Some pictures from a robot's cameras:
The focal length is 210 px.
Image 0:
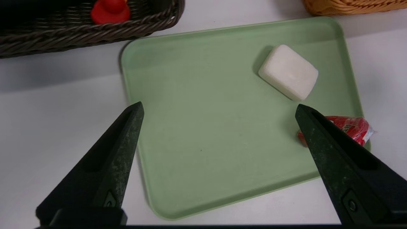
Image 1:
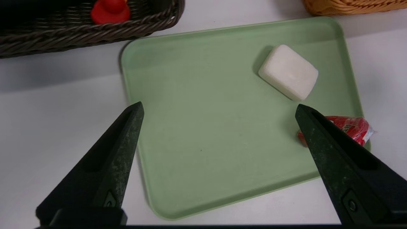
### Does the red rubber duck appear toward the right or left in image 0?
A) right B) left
B

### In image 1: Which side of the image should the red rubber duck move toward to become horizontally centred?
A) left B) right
B

